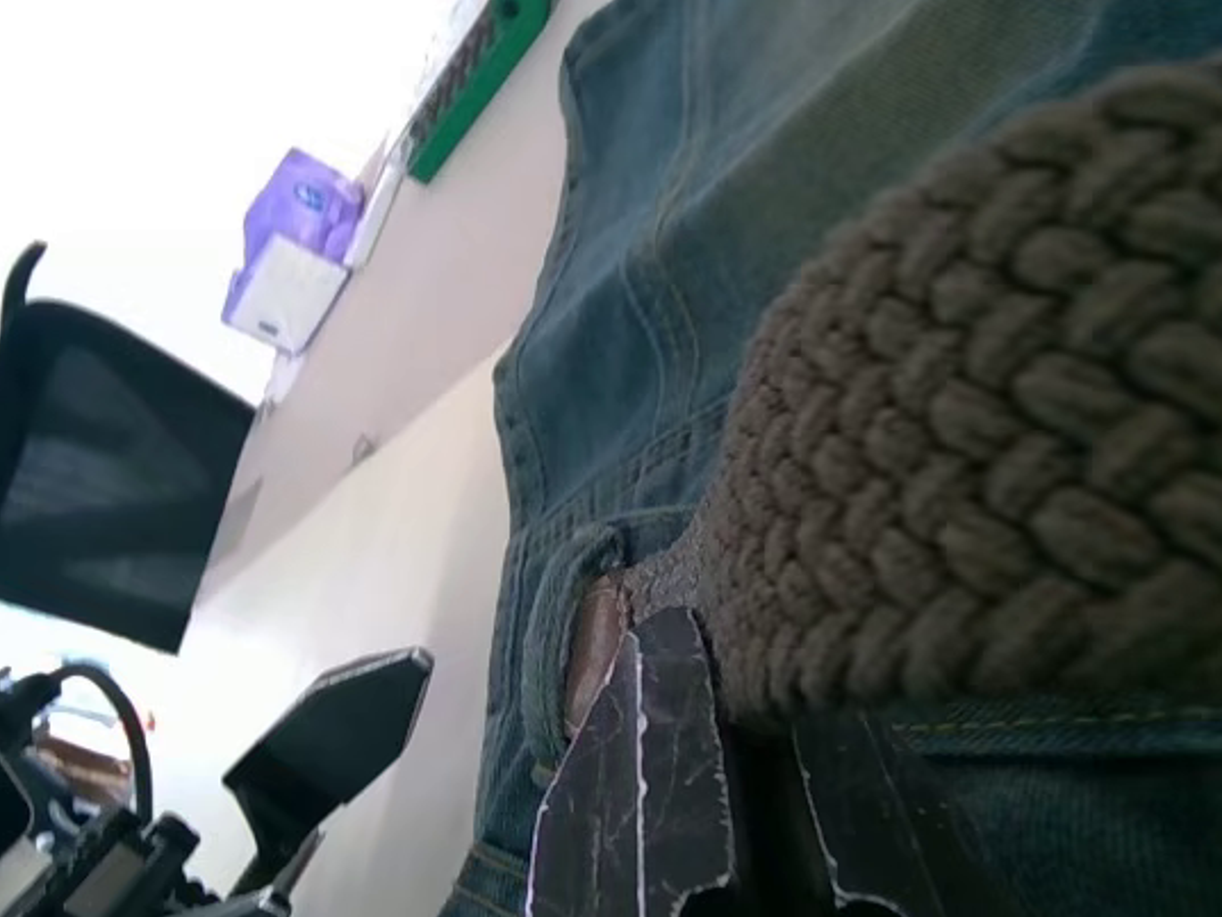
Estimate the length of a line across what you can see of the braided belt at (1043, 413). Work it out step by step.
True size ≈ 4.0 cm
Edge pixels: (1032, 109), (1053, 689)
Apparent size = sqrt((1053 - 1032)^2 + (689 - 109)^2) = 580 px
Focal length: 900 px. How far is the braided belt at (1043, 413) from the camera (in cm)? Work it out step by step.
Distance = focal length * true size / apparent size = 900 * 4.0 / 580 = 6.2 cm
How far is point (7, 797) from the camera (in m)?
0.199
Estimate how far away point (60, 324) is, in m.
0.858
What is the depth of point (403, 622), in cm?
32.7
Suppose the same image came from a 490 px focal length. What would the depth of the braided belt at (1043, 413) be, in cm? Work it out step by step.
Distance = focal length * true size / apparent size = 490 * 4.0 / 580 = 3.4 cm
